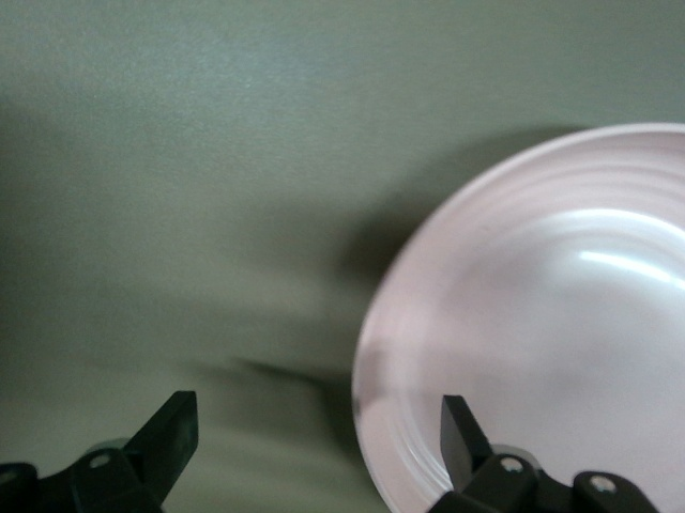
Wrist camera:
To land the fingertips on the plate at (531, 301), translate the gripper 88 millimetres right, 44 millimetres up and 14 millimetres forward.
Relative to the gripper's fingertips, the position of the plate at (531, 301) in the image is higher.
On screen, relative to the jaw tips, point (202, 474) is lower.
